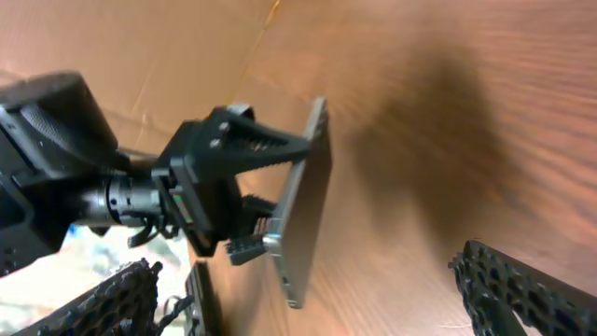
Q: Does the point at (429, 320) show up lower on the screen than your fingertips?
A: yes
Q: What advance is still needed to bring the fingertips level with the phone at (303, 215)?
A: 9.6 cm
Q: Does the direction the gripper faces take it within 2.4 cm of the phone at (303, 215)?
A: no
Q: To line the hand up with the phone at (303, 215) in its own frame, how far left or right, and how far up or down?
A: right: 0.5 cm, down: 4.0 cm
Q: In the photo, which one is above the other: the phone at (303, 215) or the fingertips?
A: the phone at (303, 215)
